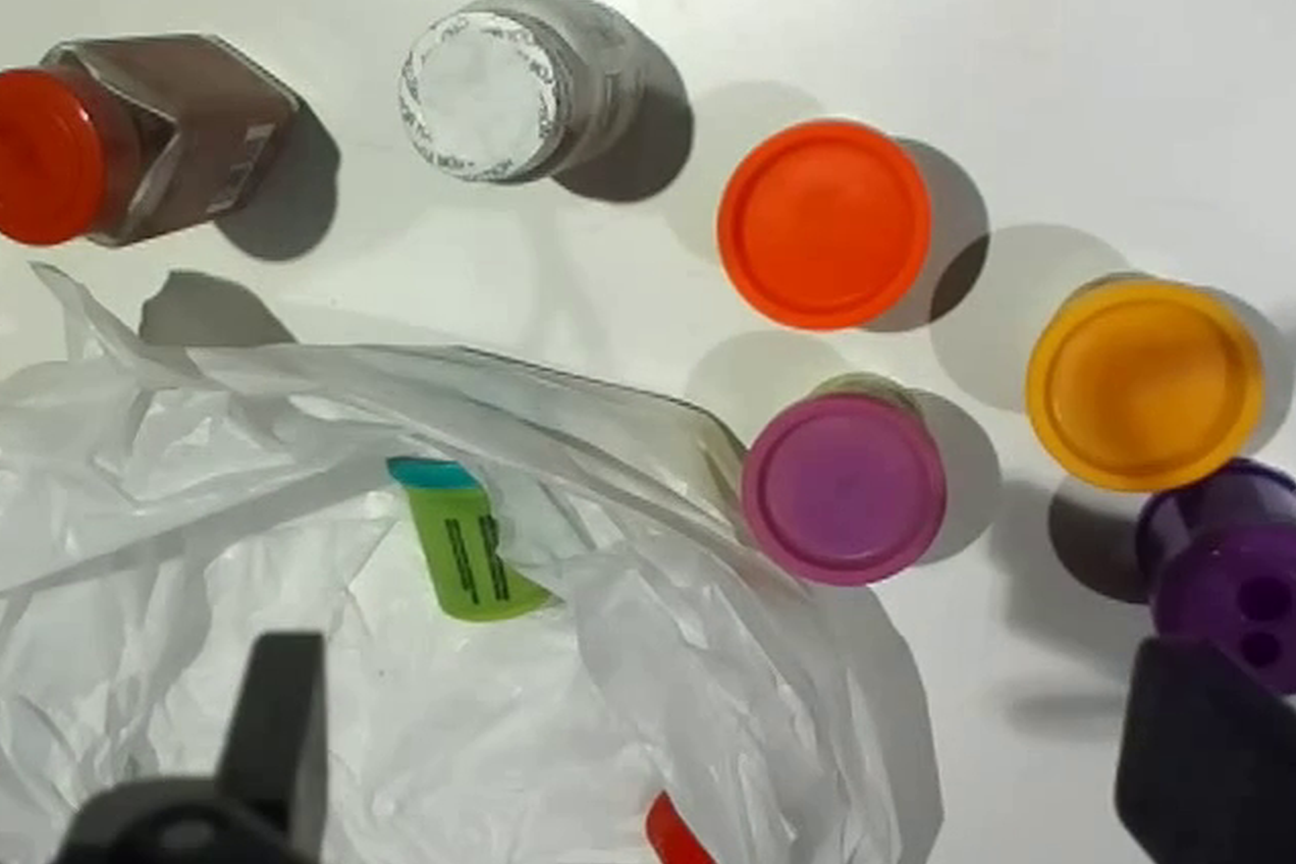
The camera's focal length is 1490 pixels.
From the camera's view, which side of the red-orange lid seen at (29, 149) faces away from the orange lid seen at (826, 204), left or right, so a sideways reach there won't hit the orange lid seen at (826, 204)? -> Left
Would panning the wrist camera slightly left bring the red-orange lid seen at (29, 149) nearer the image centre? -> Yes
